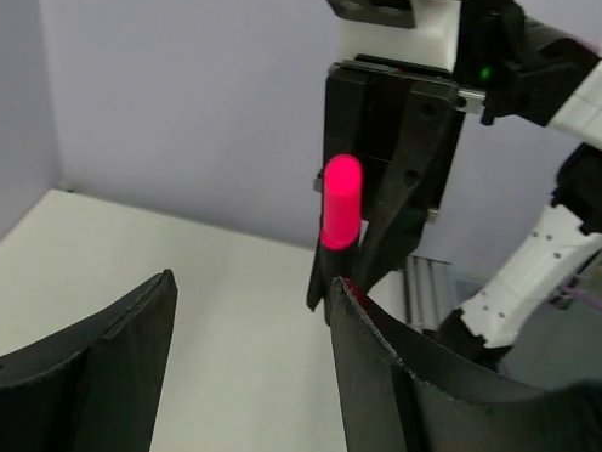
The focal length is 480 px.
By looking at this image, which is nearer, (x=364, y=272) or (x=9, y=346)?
(x=364, y=272)

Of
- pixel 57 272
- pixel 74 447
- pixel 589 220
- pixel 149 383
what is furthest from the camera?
pixel 57 272

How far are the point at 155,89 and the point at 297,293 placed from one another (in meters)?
0.43

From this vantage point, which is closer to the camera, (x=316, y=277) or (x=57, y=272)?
(x=316, y=277)

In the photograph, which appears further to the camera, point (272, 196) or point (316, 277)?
point (272, 196)

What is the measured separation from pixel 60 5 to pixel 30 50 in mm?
86

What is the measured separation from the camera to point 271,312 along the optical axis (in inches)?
30.80

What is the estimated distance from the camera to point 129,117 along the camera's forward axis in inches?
33.39

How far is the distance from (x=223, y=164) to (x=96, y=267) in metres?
0.29

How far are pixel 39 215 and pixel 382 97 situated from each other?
786 mm

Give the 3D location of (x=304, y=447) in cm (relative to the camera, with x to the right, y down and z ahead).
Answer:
(0.4, 29.0, 61.9)

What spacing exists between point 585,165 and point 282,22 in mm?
459

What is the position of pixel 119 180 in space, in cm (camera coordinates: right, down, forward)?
(-36.6, -9.2, 93.7)

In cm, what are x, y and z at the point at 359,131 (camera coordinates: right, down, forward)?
(3.0, -4.9, 25.1)

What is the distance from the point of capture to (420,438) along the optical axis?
0.07 m

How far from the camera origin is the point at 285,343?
741 mm

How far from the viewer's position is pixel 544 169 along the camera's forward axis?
0.82m

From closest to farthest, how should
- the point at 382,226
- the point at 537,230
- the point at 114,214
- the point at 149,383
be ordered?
the point at 149,383 → the point at 382,226 → the point at 537,230 → the point at 114,214

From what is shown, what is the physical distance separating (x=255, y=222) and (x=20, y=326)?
462 millimetres

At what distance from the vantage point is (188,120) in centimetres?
83.9

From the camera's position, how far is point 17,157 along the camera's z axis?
767 millimetres

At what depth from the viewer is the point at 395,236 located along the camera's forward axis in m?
0.26

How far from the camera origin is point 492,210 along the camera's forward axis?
87.7 cm
